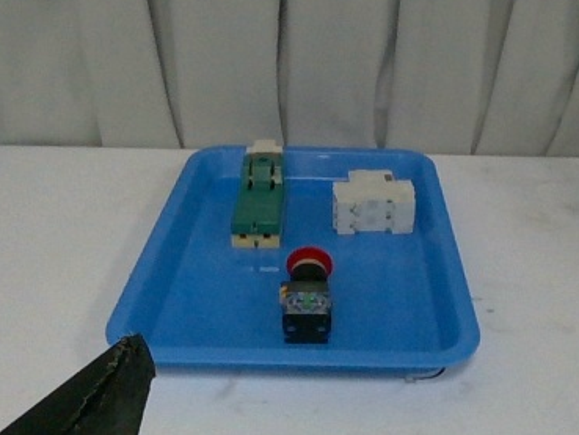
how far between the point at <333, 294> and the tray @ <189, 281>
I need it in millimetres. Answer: About 123 millimetres, straight-line.
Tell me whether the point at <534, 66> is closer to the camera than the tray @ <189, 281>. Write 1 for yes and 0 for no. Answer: 0
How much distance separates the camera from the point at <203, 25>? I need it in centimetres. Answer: I'd estimate 66.2 centimetres.
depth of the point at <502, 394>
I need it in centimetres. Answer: Approximately 42.2 centimetres.
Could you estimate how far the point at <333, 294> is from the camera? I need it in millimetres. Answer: Approximately 520 millimetres.
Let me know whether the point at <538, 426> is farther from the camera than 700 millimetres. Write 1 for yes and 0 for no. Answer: 0
